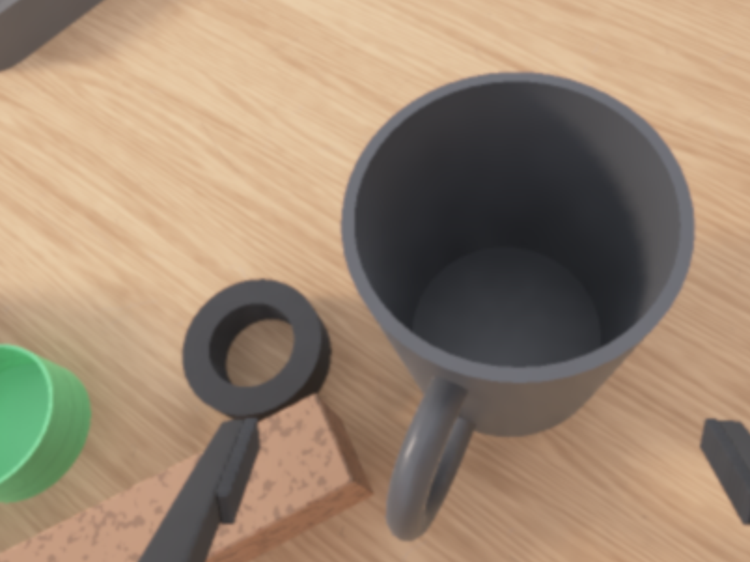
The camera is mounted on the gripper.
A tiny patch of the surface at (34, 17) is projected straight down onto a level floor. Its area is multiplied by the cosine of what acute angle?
90 degrees.
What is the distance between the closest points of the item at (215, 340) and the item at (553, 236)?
28 mm.
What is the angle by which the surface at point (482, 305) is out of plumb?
90 degrees.
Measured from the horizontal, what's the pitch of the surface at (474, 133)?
87 degrees.
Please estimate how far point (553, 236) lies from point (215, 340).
134 mm.
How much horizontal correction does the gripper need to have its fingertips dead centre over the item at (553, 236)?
59 mm.
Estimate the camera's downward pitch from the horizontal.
66 degrees.
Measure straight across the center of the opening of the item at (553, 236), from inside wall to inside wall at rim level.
82 mm.
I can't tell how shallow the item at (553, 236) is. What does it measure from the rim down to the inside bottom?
97 mm.
